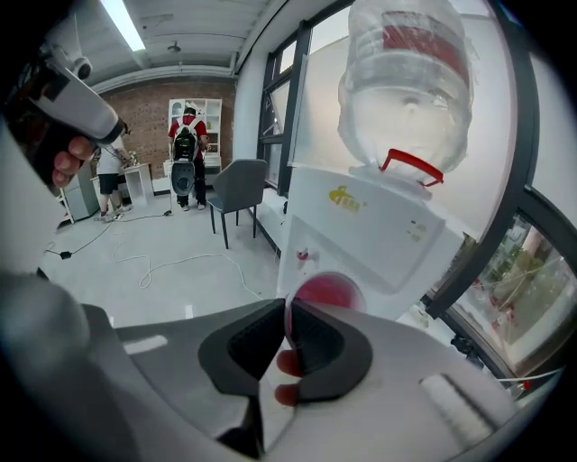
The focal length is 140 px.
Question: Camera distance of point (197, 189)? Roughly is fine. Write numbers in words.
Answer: one hundred seventy centimetres

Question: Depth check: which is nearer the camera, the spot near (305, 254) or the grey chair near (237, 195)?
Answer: the spot near (305, 254)

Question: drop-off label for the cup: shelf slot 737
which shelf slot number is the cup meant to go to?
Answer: the cup should go to shelf slot 737.

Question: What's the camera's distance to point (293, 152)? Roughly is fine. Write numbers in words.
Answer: one hundred thirty-five centimetres

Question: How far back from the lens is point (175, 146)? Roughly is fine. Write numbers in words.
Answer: one hundred nineteen centimetres

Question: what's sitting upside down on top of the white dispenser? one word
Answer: bottle

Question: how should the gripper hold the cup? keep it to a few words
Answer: gently and upright, without squeezing

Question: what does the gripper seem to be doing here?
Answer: it looks like it's getting water from the dispenser with a cup.

